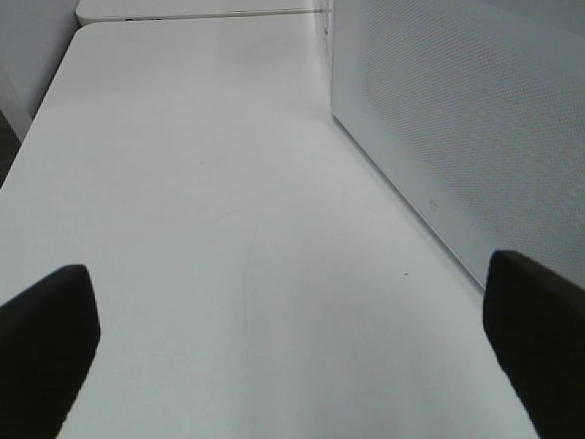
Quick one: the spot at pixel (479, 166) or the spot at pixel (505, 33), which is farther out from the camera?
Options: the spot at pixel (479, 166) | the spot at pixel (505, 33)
the spot at pixel (479, 166)
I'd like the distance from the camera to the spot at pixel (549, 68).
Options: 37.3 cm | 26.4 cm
26.4 cm
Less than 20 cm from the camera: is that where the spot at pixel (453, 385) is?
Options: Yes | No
No
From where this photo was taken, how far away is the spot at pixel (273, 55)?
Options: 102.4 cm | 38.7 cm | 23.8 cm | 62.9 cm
62.9 cm
